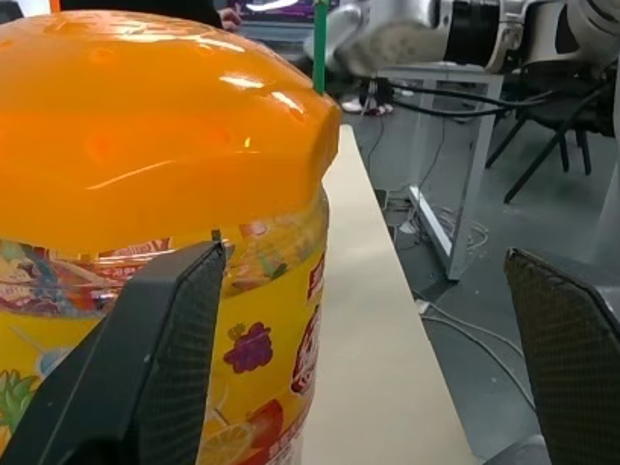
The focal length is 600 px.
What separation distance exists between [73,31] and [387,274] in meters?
0.348

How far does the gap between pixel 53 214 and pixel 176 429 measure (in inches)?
3.16

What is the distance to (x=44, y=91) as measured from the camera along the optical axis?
0.143 metres

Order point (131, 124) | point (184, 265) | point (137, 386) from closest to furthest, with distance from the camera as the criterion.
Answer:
point (137, 386) < point (184, 265) < point (131, 124)

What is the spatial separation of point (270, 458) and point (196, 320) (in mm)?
138

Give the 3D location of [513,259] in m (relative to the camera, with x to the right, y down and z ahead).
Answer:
(0.036, 0.005, 0.107)

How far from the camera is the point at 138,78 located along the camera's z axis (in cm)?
14.7

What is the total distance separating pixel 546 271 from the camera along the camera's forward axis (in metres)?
0.091

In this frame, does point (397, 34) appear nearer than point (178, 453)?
No

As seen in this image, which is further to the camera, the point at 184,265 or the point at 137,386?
the point at 184,265

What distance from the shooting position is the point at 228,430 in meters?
0.184

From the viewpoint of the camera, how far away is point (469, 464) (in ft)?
1.033

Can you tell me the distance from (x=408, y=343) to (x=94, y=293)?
0.949 ft

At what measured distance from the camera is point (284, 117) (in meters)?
0.158

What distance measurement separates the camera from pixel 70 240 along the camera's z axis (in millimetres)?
139

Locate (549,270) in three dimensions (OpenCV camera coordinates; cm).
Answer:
(3.6, 0.6, 9.0)

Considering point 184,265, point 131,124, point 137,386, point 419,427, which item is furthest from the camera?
point 419,427

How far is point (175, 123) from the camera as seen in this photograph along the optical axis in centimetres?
14.1

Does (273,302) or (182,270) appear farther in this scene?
(273,302)

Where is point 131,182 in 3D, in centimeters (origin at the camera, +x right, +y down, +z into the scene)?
(-4.1, -1.1, 13.6)

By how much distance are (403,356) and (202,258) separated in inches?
12.23

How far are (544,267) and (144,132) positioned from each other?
92 mm

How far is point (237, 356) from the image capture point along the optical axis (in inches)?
6.81
